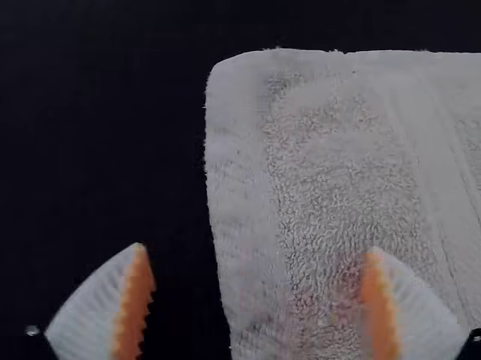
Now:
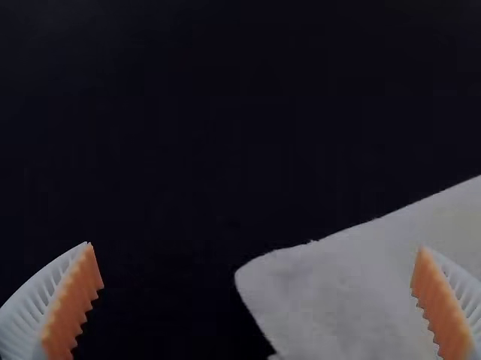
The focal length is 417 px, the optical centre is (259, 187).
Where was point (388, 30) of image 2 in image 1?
out of view
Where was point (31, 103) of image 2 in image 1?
out of view
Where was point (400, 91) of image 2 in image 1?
out of view
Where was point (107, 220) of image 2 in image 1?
out of view
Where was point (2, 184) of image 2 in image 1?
out of view
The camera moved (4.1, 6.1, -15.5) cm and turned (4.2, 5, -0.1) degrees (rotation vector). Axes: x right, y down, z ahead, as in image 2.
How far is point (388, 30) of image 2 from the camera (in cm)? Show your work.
In image 1: out of view, so can't triangulate
Estimated depth ~ 38.1 cm
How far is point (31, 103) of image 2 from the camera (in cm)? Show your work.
In image 1: out of view, so can't triangulate
Estimated depth ~ 28.0 cm
